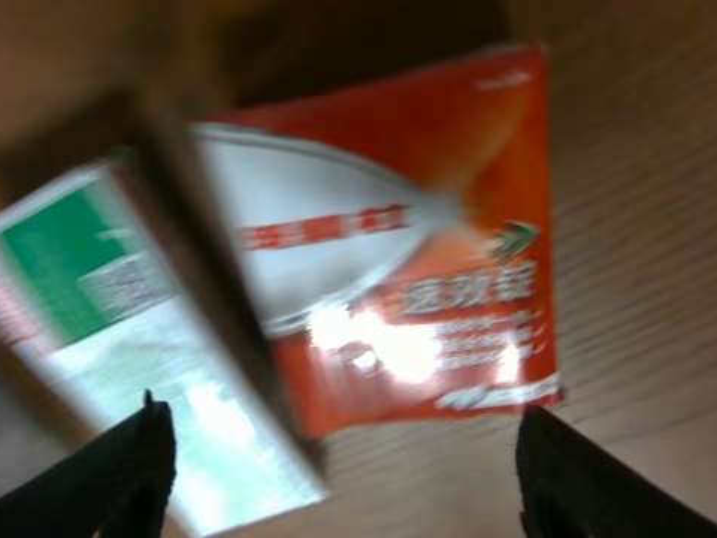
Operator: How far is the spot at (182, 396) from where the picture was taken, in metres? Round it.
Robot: about 0.13 m
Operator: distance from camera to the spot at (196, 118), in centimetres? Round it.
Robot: about 12 cm
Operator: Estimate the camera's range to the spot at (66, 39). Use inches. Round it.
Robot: about 5 in
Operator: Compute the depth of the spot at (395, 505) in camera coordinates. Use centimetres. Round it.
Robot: about 19 cm
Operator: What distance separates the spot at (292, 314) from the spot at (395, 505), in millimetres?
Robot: about 117 mm
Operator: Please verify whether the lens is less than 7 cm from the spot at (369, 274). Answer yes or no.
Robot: no
